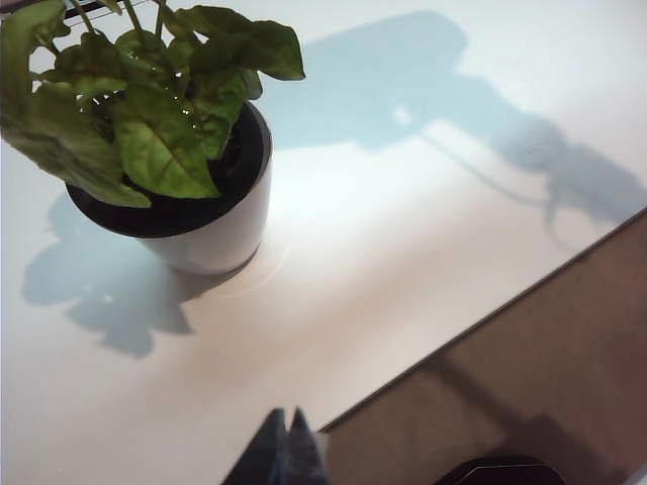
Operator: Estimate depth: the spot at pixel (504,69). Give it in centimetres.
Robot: About 56.0 centimetres.
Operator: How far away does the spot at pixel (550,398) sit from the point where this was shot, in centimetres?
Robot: About 104.5 centimetres.
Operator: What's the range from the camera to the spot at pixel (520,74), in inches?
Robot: About 21.9 inches.
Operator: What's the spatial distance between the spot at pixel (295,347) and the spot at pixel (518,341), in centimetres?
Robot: About 87.2 centimetres.
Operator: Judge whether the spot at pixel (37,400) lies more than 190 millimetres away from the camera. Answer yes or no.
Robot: Yes.
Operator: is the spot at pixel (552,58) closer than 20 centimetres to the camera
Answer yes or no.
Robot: No.
